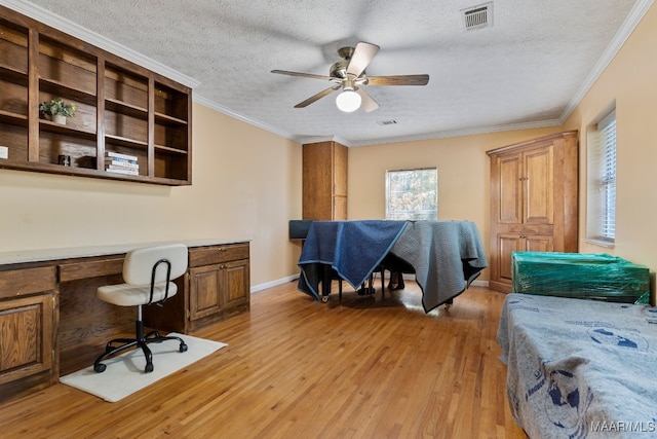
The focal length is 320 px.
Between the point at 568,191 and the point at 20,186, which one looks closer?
the point at 20,186

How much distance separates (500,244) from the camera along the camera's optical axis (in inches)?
180

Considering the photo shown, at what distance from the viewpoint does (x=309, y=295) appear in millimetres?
3996

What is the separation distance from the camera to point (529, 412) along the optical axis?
134cm

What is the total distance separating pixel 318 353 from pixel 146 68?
293 cm

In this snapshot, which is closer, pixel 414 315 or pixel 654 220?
pixel 654 220

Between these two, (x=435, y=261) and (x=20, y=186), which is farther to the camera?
(x=435, y=261)

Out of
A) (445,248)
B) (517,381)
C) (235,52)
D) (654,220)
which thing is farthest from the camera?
(445,248)

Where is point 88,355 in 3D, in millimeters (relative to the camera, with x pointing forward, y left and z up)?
(2525, 1881, -1063)

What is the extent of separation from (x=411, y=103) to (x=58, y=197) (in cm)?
367

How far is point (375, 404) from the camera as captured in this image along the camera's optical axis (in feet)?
6.00

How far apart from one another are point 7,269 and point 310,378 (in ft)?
6.27

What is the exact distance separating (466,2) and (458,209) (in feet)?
11.8

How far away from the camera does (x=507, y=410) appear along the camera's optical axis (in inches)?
69.2

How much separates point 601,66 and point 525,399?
3050mm

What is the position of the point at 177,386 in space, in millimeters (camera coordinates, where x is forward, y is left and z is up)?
(2027, 954, -1048)

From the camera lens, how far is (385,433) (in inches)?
62.1

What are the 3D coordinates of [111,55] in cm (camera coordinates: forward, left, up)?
(267, 180, 136)

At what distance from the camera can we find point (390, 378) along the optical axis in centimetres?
212

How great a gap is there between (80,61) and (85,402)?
101 inches

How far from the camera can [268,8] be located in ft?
7.11

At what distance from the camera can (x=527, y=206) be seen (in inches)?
167

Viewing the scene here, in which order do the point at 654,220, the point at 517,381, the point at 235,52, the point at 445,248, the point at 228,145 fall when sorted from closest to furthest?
the point at 517,381, the point at 654,220, the point at 235,52, the point at 445,248, the point at 228,145
